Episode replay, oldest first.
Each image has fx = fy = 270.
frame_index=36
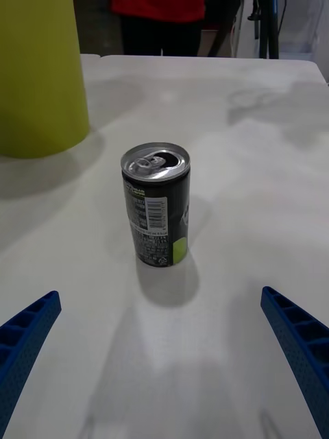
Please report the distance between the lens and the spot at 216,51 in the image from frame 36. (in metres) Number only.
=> 1.255
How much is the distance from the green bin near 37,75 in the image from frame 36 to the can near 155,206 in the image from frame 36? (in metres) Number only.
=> 0.266
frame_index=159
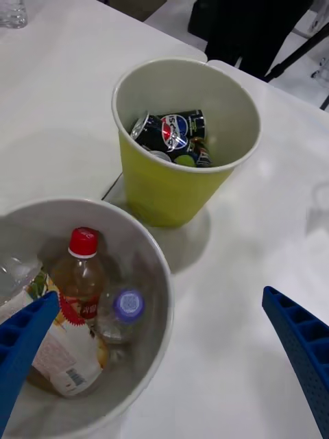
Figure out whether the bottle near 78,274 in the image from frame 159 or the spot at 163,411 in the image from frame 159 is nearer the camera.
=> bottle near 78,274 in the image from frame 159
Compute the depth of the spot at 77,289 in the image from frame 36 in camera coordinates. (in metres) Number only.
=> 0.244
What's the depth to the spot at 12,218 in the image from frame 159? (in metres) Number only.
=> 0.276
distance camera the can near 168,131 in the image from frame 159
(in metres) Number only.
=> 0.403
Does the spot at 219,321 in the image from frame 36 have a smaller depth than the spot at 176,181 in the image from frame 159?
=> Yes.
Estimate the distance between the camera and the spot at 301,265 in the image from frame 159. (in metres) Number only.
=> 0.544
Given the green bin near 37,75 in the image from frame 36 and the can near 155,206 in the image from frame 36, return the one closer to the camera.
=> can
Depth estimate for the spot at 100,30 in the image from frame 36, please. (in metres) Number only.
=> 3.570
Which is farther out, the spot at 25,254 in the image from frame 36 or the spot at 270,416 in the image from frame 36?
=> spot at 25,254 in the image from frame 36
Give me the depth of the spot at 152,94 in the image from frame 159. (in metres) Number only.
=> 0.432
